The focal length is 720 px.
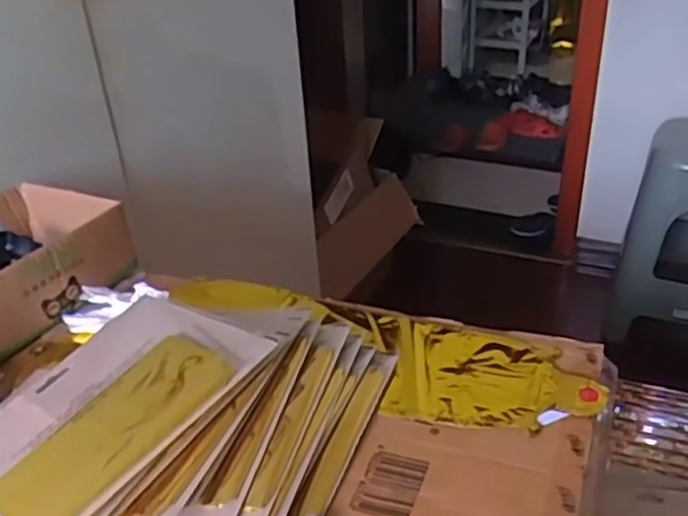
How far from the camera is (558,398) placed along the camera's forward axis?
53.9cm

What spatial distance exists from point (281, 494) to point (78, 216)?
1.343 ft

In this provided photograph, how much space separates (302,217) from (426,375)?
3.635 ft

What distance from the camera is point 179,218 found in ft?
5.148

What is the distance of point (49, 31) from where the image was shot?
833 mm

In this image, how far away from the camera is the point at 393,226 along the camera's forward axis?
6.897 feet

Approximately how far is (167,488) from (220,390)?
0.223 feet

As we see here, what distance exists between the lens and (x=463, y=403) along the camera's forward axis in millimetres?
537

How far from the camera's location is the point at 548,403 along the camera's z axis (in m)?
0.536

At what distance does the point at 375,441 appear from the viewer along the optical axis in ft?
1.683

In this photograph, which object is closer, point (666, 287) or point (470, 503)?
point (470, 503)

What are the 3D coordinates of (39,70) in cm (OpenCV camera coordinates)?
(-32.6, -20.2, 85.3)

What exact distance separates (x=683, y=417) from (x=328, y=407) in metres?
0.595

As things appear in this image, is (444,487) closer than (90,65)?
Yes

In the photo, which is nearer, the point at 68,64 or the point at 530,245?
the point at 68,64

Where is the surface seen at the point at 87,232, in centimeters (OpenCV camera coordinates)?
(-22.9, -2.1, 69.3)

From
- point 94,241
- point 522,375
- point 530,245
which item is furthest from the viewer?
point 530,245

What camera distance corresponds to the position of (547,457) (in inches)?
19.42

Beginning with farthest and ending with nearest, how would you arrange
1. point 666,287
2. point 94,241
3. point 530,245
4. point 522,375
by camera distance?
point 530,245, point 666,287, point 94,241, point 522,375

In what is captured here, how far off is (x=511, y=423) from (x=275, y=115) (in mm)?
1035

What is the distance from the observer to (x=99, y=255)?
2.334 feet

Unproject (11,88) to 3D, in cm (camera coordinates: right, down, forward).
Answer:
(-35.5, -18.2, 85.3)

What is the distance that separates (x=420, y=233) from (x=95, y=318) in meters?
1.793
